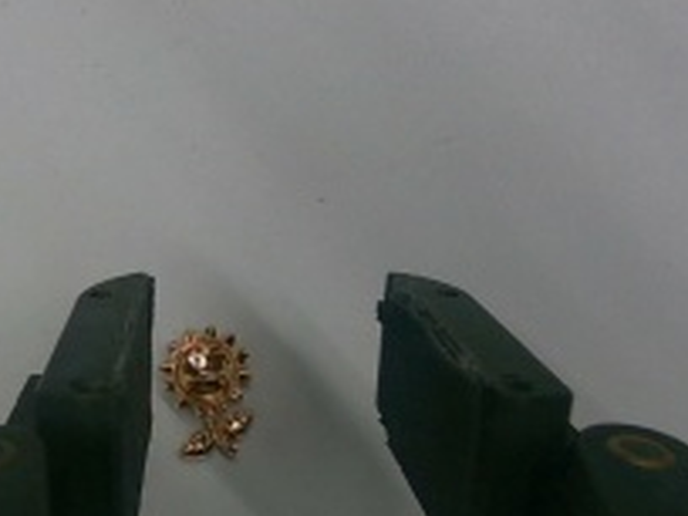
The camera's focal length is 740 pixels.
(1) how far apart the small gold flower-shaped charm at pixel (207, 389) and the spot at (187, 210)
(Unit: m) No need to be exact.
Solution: approx 0.03 metres
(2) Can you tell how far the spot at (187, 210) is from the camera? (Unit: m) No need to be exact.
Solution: Roughly 0.13 metres from the viewpoint.
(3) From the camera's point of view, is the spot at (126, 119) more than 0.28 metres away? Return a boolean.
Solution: False
